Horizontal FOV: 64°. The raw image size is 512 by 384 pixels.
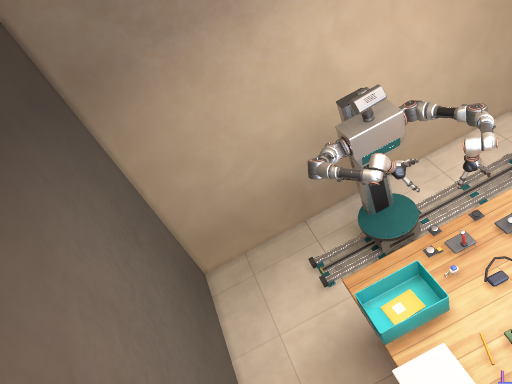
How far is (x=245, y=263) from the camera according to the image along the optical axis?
3553 mm

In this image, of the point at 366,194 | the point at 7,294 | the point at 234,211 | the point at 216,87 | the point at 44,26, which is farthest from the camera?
the point at 234,211

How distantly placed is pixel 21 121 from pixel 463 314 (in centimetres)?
214.7

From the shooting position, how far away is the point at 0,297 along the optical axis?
1.08 metres

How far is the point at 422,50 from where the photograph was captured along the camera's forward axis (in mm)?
2984

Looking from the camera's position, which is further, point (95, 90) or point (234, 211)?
point (234, 211)

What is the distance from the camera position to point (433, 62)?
10.098 ft

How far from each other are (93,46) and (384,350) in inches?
99.90

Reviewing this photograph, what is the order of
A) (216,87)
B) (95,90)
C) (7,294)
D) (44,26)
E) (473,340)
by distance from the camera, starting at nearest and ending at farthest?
1. (7,294)
2. (473,340)
3. (44,26)
4. (95,90)
5. (216,87)

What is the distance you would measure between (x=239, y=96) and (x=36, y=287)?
183.6cm

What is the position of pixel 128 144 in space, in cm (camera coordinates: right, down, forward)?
(-83.1, -31.0, 268.4)

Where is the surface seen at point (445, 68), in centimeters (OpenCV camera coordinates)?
(144.8, -94.4, 314.6)

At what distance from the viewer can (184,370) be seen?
203.7 centimetres

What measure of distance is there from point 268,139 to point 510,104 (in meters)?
2.25

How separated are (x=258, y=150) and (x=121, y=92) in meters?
1.04

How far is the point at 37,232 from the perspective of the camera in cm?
141.1

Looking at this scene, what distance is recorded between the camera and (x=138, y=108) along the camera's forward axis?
2.56 meters

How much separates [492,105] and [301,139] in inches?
70.09

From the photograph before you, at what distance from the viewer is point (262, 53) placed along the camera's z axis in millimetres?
2613

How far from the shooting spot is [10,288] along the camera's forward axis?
1.14 metres

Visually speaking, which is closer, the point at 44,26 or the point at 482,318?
the point at 482,318

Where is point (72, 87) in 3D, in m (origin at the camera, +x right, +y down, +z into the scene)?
(-1.056, -0.601, 2.369)

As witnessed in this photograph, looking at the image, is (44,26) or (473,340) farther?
(44,26)
